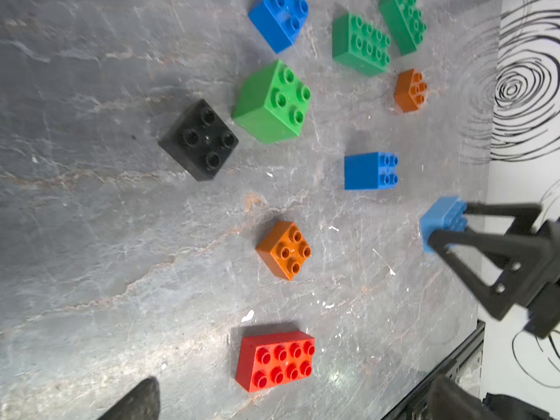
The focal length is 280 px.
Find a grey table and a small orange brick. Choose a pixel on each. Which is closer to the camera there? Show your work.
Grey table: pixel (26, 237), depth ≈ 12.9 cm
Small orange brick: pixel (410, 89), depth ≈ 32.6 cm
Depths: 12.9 < 32.6
Answer: grey table
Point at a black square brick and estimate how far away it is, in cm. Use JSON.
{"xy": [199, 141], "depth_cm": 15.5}
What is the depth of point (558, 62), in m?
0.578
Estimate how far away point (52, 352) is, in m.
0.139
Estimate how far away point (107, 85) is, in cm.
14.5
